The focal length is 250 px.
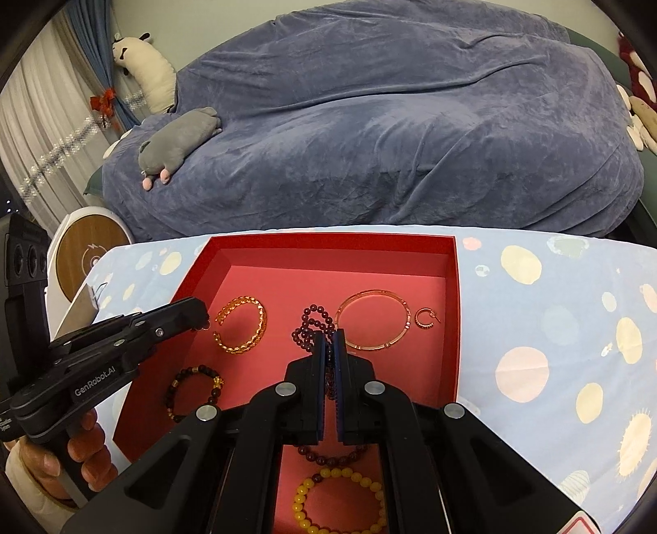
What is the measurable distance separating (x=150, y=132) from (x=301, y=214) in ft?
3.388

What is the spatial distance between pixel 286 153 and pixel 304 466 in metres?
0.698

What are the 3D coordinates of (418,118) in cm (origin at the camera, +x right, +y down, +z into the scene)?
(23.4, -41.7, 54.8)

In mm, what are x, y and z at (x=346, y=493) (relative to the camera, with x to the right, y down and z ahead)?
(11, 143, 123)

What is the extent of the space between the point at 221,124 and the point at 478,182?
1.145 meters

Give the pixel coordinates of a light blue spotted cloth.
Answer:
[554, 329]

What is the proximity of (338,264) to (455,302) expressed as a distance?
4.58 inches

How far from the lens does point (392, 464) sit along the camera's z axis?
0.048 meters

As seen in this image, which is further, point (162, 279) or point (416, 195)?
point (416, 195)

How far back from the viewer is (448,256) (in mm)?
185

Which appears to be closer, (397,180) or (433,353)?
(433,353)

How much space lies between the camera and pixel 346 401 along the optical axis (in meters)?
0.076

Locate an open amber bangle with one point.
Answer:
(242, 326)

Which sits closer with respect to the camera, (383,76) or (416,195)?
(416,195)

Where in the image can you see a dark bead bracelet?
(192,390)

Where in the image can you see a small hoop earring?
(425, 318)

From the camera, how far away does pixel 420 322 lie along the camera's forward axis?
0.189 m

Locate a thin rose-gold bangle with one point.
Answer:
[373, 320]

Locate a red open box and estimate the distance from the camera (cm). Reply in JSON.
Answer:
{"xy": [329, 247], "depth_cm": 21.9}

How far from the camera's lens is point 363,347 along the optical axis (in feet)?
0.620

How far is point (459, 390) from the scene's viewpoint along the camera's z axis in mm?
150

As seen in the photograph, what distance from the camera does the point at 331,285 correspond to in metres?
0.234

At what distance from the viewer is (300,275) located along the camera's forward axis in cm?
25.2
